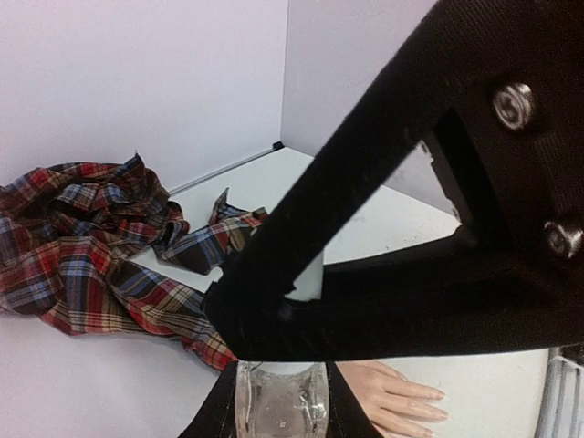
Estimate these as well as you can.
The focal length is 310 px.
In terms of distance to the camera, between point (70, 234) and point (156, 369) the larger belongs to point (70, 234).
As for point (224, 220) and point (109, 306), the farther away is point (224, 220).
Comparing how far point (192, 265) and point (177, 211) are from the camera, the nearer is point (192, 265).
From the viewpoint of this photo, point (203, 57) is 0.563 m away.
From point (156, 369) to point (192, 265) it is 0.158 m.
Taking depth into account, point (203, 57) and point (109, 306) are 0.494 m apart.
